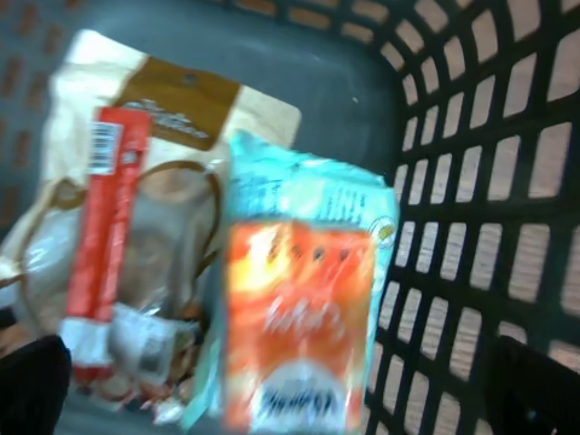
(1) Estimate the camera's range to point (151, 393). Roughly is fine. Tell me briefly.
Solution: 23 cm or so.
(2) Find the depth of point (50, 70). Roughly is fine. Tell me briefly.
Solution: I'd say 24 cm.
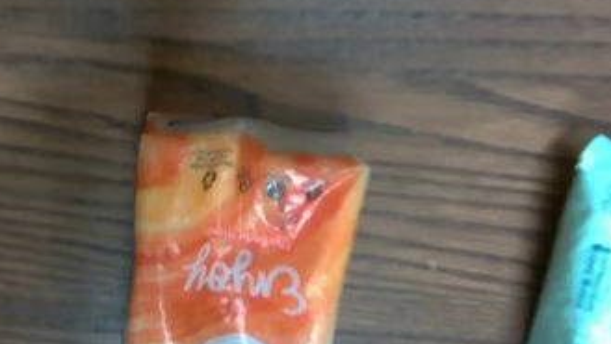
(3) Estimate the camera's range to point (489, 330). Roughly is fine. Tell me briefly.
Solution: 18 cm or so.
(4) Find the depth of point (377, 82). Roughly is fine. Tell me briefly.
Solution: I'd say 16 cm.
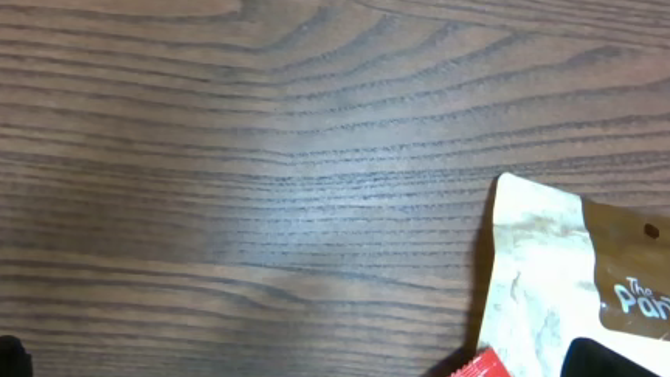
(5) Estimate the camera's range to point (126, 224). Roughly is fine. Tell me briefly.
Solution: 21 cm or so.
(6) Find the depth of point (118, 100). Roughly is fine. Tell me briefly.
Solution: I'd say 21 cm.
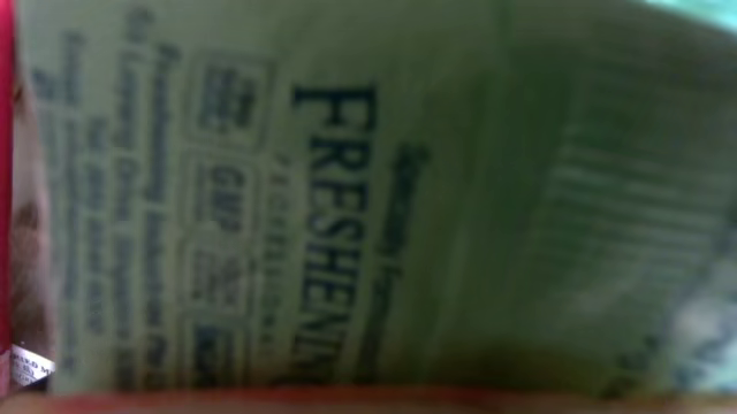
(7) Estimate the camera's range to point (75, 383). Roughly is fine. Tell me briefly.
Solution: 6 cm or so.
(8) Find the depth of point (98, 365). Roughly is fine. Tell me briefly.
Solution: I'd say 6 cm.
